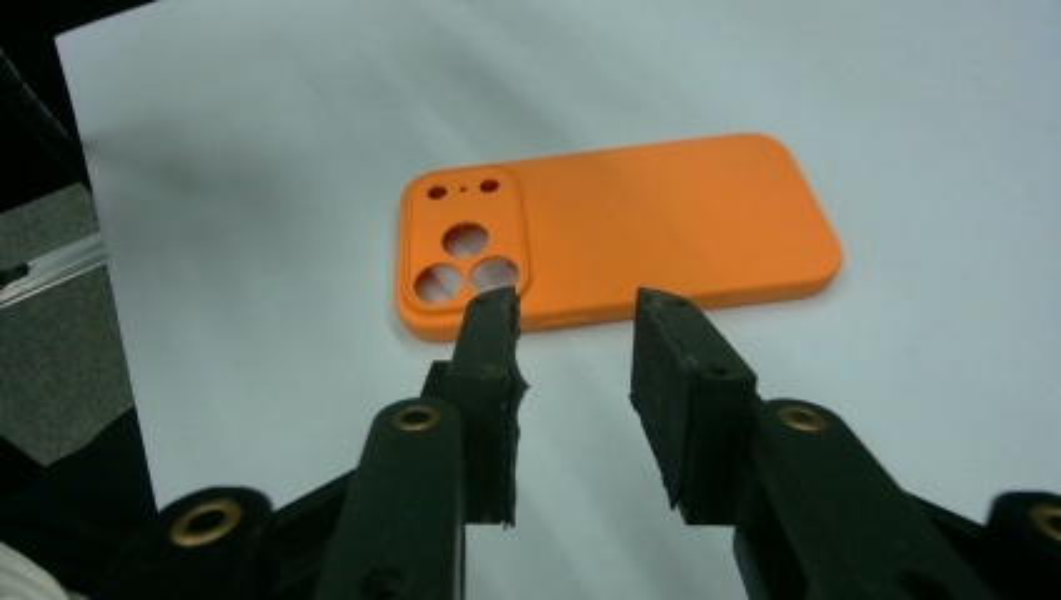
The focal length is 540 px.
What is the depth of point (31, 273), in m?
1.172
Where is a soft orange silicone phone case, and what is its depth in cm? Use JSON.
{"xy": [686, 218], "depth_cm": 19.3}
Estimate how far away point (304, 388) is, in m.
0.177
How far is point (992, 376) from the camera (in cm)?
16.1
